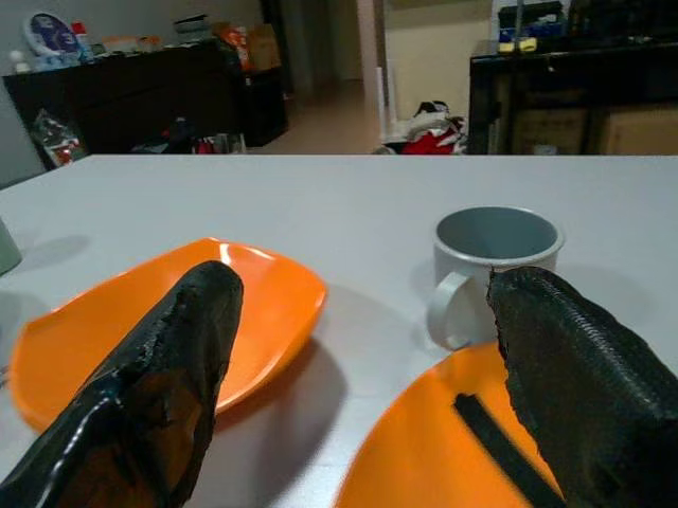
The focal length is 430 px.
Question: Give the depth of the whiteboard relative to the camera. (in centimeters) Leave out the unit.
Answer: not in the image

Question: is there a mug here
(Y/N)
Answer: Y

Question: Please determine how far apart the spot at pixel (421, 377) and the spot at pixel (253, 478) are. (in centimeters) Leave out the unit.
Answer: 11.0

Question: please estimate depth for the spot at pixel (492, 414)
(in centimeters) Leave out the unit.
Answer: 24.1

